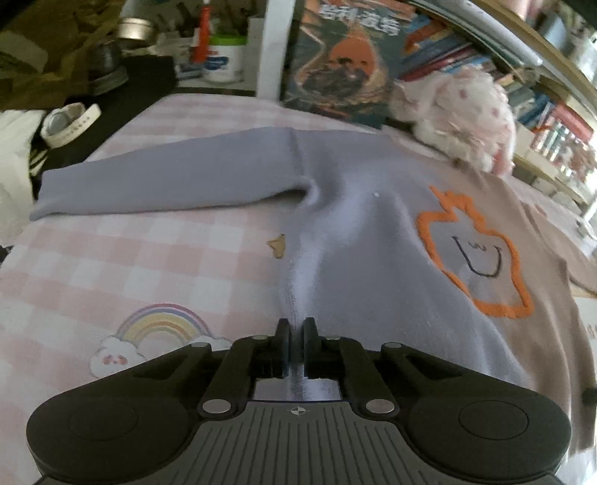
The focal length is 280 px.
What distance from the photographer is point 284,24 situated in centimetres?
32.5

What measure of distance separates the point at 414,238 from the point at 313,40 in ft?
1.138

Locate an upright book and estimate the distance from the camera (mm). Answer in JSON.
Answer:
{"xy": [343, 63], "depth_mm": 351}

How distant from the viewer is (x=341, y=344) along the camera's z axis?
0.097 m

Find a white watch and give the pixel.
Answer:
(69,119)

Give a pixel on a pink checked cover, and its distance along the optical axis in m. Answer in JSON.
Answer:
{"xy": [149, 254], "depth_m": 0.190}

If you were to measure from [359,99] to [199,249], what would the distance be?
1.124ft

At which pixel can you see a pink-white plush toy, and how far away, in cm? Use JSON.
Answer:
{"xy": [459, 116], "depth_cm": 35.7}

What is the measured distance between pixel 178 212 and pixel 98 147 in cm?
19.2

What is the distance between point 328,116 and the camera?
1.336 ft

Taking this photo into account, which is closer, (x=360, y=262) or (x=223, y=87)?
(x=360, y=262)

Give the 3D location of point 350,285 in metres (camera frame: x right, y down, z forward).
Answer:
(0.034, 0.019, 0.184)

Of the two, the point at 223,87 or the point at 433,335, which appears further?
the point at 223,87

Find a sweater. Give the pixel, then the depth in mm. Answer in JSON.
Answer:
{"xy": [373, 261], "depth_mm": 199}

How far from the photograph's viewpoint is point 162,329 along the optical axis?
0.156 meters

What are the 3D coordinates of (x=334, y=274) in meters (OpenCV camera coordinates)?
(0.024, 0.012, 0.189)

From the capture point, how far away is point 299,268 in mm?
185

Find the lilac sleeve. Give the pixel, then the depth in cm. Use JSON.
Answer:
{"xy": [168, 179], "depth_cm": 23.9}

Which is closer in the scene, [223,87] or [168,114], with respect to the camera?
[168,114]

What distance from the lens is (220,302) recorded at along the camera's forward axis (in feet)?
0.580

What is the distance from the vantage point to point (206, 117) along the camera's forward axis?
350mm

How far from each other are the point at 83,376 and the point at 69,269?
3.57 inches

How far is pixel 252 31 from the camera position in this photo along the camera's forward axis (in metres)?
0.384
